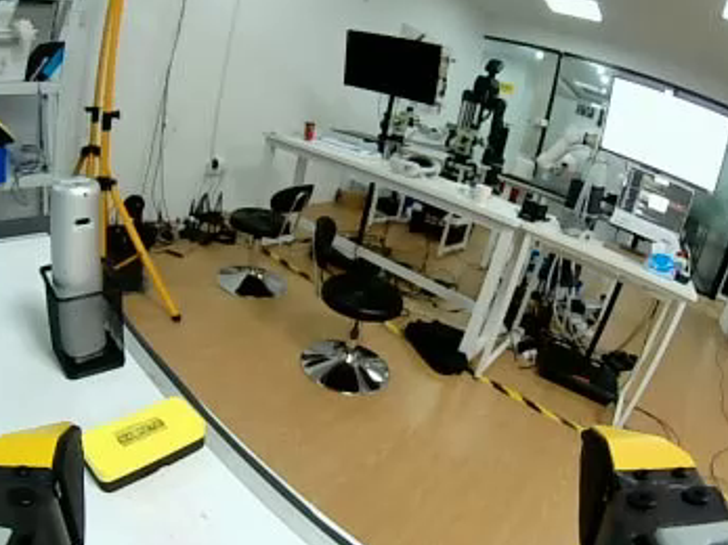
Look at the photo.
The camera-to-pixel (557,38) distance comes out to 4.75 m.
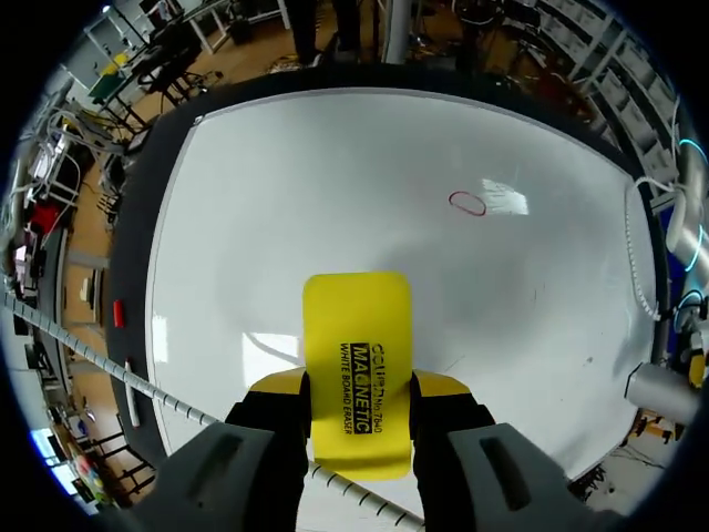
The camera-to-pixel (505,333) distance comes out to 0.18 m.
